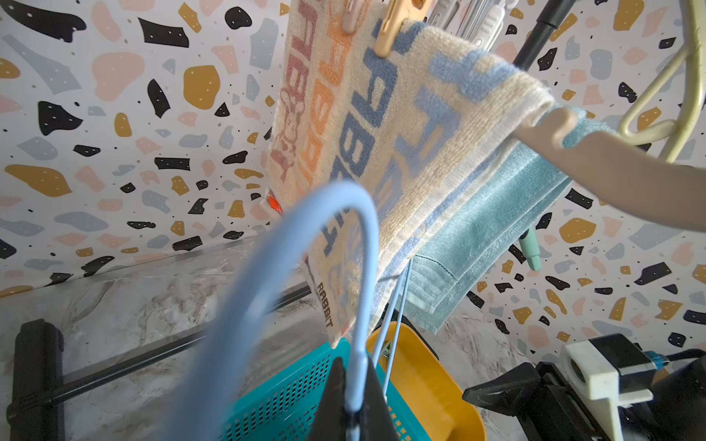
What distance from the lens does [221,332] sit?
0.042 meters

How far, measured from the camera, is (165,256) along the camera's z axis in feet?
1.734

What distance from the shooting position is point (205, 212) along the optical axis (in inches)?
20.77

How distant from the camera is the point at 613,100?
49.8 centimetres

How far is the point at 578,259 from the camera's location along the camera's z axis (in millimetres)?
581

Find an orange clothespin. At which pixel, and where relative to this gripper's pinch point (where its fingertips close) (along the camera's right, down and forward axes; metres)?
(396, 27), offset (0.031, -0.173, 0.065)

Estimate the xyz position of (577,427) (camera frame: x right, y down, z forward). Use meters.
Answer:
(0.207, 0.168, 0.222)

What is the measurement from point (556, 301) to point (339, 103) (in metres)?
0.730

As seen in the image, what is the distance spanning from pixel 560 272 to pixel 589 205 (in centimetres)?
16.3

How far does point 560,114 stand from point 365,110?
137 millimetres

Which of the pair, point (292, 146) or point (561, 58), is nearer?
point (292, 146)

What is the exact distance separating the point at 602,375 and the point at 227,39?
56.1 cm

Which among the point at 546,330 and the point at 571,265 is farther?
the point at 546,330

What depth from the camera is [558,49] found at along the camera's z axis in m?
0.538

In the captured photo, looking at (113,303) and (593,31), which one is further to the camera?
(593,31)

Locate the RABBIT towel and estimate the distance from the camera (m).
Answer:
[382,115], 0.184 m

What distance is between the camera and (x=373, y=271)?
7.9 centimetres

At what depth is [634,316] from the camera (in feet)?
1.760

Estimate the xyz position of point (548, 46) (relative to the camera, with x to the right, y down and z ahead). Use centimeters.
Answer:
(44.3, -38.0, 54.7)
